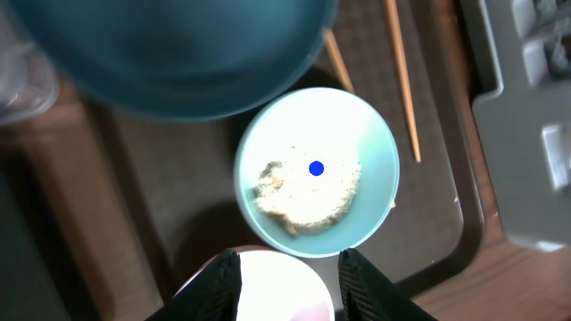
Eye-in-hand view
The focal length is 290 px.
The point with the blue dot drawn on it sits 0.146m from the gripper's fingertips.
